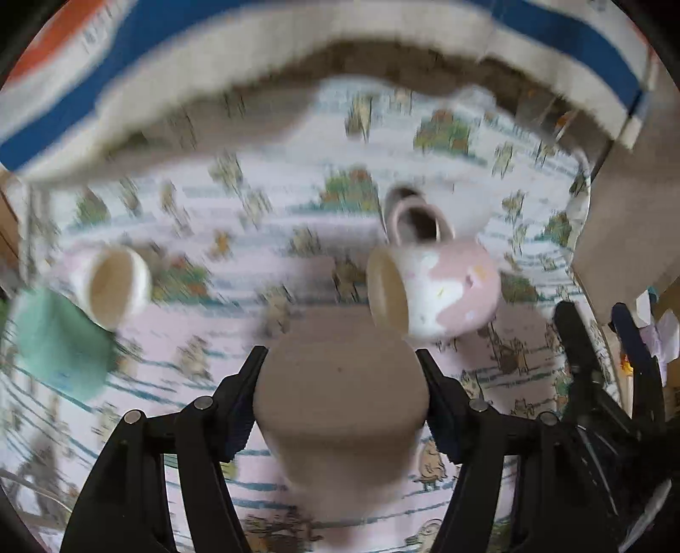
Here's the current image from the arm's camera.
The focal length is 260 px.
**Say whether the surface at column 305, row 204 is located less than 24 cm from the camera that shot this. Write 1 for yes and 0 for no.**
0

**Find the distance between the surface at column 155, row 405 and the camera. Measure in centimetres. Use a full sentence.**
The distance between the lens and the surface at column 155, row 405 is 16.4 cm.

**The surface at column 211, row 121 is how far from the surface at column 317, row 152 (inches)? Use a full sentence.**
The vector from the surface at column 317, row 152 to the surface at column 211, row 121 has a length of 5.0 in.

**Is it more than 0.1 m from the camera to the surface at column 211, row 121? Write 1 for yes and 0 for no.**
1

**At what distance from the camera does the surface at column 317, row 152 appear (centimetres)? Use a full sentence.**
The surface at column 317, row 152 is at a depth of 26.4 cm.

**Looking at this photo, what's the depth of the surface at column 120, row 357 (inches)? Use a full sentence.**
The depth of the surface at column 120, row 357 is 7.0 in.

